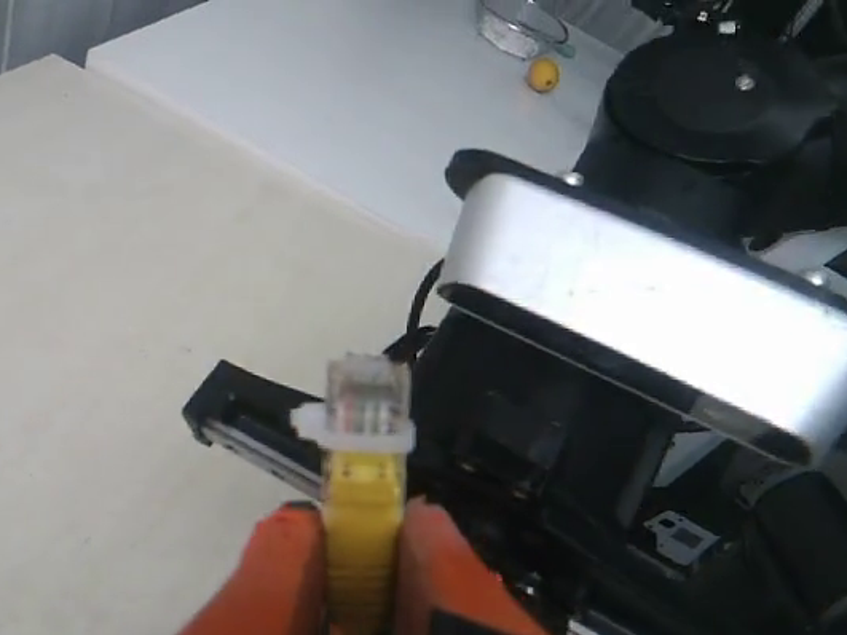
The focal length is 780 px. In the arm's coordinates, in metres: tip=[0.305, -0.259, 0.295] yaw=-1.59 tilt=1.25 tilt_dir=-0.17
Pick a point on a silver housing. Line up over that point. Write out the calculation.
Silver housing: at (643, 313)
Going straight down, the gripper lands at: (364, 556)
Error right in the image ≈ 0.061 m
Error up in the image ≈ 0.068 m
Image right, in the arm's axes = (cos(yaw), sin(yaw)) = (cos(-1.59), sin(-1.59)) = (-0.019, -1.000)
Image up, in the arm's axes = (-sin(yaw), cos(yaw)) = (1.000, -0.019)
Move = error right × image right + error up × image up = 0.061 × (-0.019, -1.000) + 0.068 × (1.000, -0.019) = (0.067, -0.062) m
Target = tip + move = (0.305, -0.259) + (0.067, -0.062) = (0.372, -0.321) m
Length of the move = √(0.067² + (-0.062)²) = 0.091 m
Lined up before the move (within 0.02 m)? 0.091 ≥ 0.02, so no
